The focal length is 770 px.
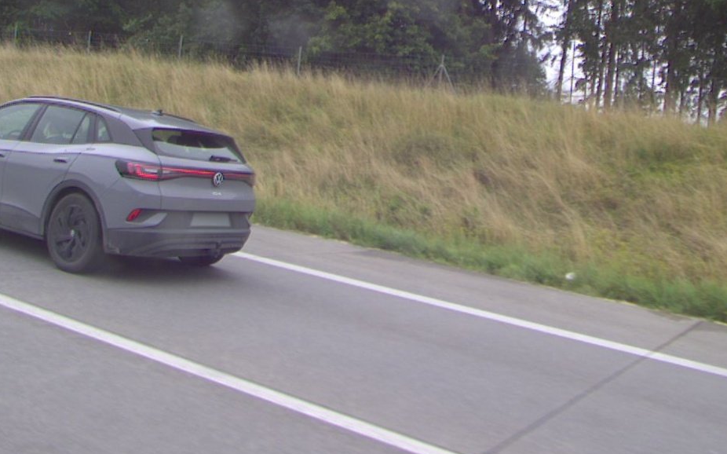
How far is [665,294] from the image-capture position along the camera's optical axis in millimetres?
10847

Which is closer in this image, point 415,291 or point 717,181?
point 415,291

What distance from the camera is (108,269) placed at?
7.96m

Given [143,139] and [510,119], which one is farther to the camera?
[510,119]

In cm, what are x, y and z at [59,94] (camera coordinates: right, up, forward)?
(-1030, 436, 2677)

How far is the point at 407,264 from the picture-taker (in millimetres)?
11183

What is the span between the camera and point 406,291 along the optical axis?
29.5 ft

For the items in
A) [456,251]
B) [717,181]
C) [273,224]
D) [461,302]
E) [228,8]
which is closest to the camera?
[273,224]

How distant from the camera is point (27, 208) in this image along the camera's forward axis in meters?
7.89

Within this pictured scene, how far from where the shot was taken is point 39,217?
7.84 meters

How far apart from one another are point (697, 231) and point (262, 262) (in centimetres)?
1020

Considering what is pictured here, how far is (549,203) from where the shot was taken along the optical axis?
16224 mm

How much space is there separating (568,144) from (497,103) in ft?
10.3

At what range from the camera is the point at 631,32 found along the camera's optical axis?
35471 mm

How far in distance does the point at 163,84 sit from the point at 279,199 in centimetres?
2026

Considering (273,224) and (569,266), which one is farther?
(569,266)

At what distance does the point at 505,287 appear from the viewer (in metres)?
10.3

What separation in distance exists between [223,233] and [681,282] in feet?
24.2

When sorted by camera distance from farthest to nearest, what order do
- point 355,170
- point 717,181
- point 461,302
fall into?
point 355,170, point 717,181, point 461,302

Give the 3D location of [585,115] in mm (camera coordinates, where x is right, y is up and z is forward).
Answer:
(5497, 2626, 18712)

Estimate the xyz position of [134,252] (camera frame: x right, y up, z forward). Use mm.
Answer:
(-2030, -204, 7120)

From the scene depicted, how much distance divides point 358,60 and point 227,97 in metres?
7.91

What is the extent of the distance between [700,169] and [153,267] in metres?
12.9
